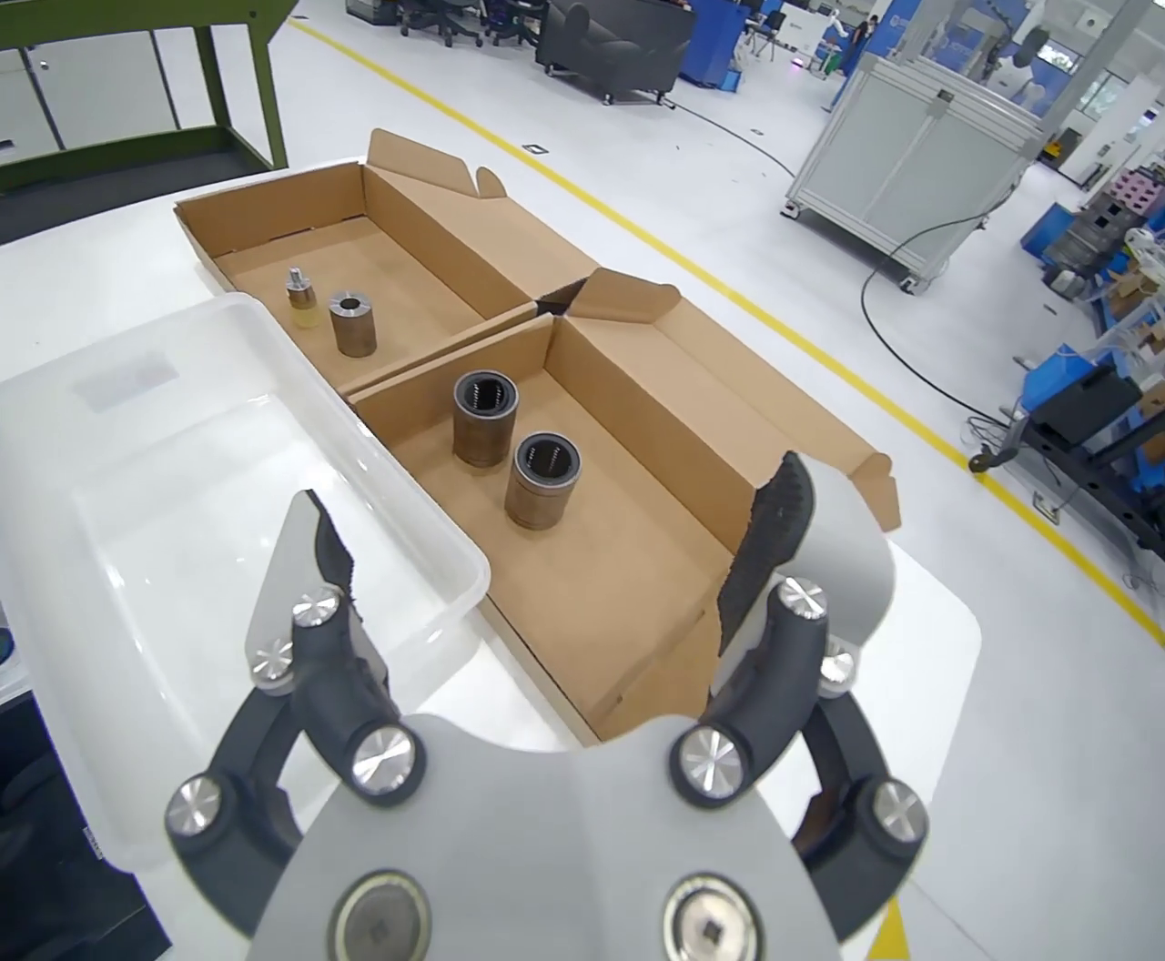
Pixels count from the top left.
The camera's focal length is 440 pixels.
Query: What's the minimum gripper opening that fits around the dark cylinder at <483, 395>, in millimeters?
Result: Approx. 49 millimeters.
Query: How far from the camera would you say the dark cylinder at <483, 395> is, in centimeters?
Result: Approx. 37.0 centimeters.
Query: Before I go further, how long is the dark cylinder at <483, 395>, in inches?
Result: Approx. 3.2 inches.
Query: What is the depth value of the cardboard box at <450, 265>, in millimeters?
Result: Approx. 493 millimeters.
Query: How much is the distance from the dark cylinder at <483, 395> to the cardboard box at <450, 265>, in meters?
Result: Approx. 0.219 meters.
